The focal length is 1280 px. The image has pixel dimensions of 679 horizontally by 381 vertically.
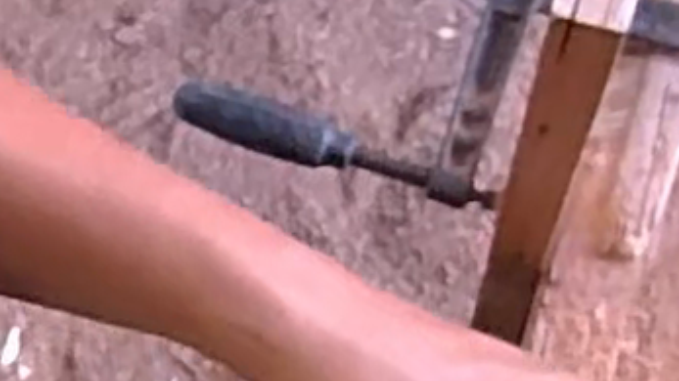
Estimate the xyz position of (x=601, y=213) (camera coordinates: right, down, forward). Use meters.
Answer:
(0.153, 0.014, 0.744)

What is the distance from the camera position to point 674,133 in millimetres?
767

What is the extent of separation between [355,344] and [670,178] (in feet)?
1.50

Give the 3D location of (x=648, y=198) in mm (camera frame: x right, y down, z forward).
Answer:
(181, 5, 744)

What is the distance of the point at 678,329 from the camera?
0.72 meters

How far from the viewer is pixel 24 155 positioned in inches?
13.92

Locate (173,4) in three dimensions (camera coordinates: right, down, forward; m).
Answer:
(-0.211, -0.236, 1.640)

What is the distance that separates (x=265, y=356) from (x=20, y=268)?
81 millimetres

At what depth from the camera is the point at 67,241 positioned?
0.36 m

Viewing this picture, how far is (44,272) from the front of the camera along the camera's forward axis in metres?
0.37

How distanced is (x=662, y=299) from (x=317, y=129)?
0.759ft

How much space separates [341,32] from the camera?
1.63m

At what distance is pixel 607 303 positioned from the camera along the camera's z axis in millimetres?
728

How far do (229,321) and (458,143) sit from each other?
467 millimetres

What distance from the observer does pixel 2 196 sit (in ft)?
1.16

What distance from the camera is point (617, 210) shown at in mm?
743

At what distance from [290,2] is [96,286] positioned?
1.32 meters
